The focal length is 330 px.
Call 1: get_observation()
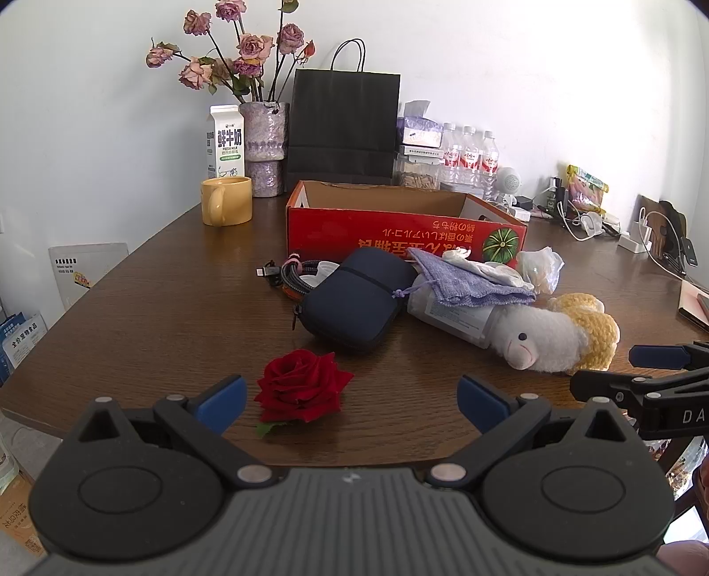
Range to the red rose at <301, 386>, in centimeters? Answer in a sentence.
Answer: Relative to the camera, the red rose at <301, 386> sits at a depth of 18.4 centimeters.
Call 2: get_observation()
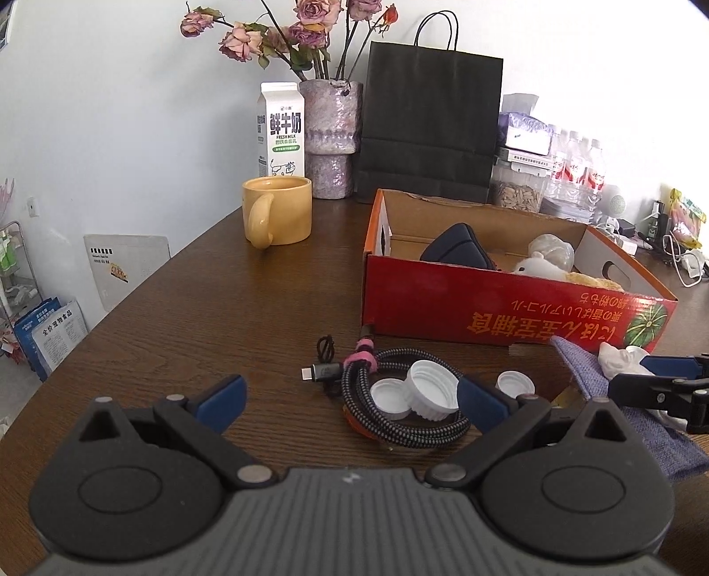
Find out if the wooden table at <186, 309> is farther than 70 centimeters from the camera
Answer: no
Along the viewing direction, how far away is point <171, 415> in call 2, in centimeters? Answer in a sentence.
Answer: From where the picture was taken, point <171, 415> in call 2 is about 7.7 centimeters away.
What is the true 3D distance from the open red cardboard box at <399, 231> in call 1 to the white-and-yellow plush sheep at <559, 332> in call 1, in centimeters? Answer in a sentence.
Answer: Between the open red cardboard box at <399, 231> in call 1 and the white-and-yellow plush sheep at <559, 332> in call 1, the distance is 23.6 centimeters.
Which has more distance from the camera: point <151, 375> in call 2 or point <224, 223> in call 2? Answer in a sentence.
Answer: Of point <224, 223> in call 2 and point <151, 375> in call 2, the camera is farther from point <224, 223> in call 2.
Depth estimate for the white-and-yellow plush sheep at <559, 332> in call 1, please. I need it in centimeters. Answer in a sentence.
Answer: The estimated depth of the white-and-yellow plush sheep at <559, 332> in call 1 from the camera is 22.5 centimeters.
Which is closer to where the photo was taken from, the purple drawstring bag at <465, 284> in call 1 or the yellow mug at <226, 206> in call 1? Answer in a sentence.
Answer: Depth-wise, of the purple drawstring bag at <465, 284> in call 1 and the yellow mug at <226, 206> in call 1, the nearer is the purple drawstring bag.
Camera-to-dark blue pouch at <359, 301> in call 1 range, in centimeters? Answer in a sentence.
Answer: The dark blue pouch at <359, 301> in call 1 lies at roughly 27.3 centimeters from the camera.
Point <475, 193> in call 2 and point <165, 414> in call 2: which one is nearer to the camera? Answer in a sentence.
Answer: Of point <475, 193> in call 2 and point <165, 414> in call 2, the one in front from the camera's view is point <165, 414> in call 2.
